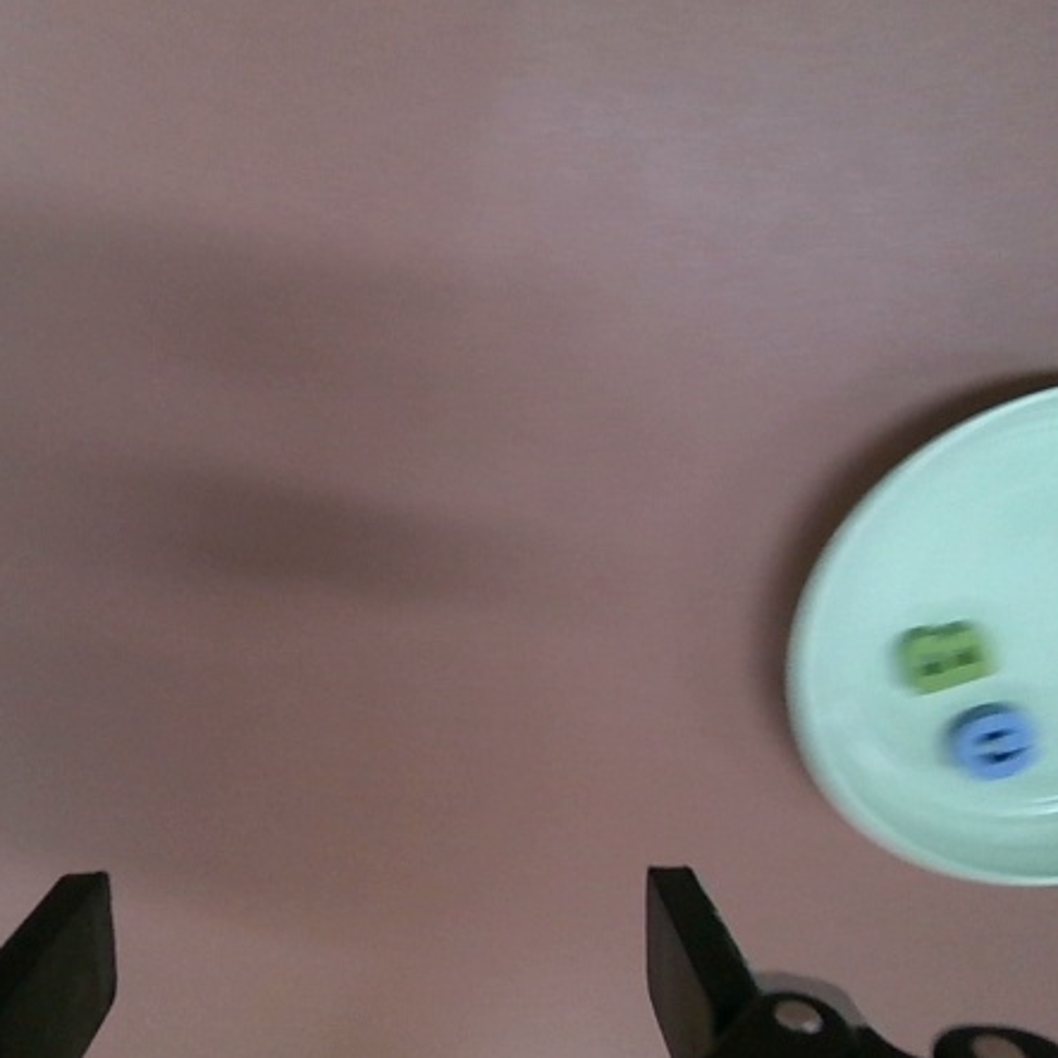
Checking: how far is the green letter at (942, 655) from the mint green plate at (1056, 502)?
69 millimetres
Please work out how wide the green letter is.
34 millimetres
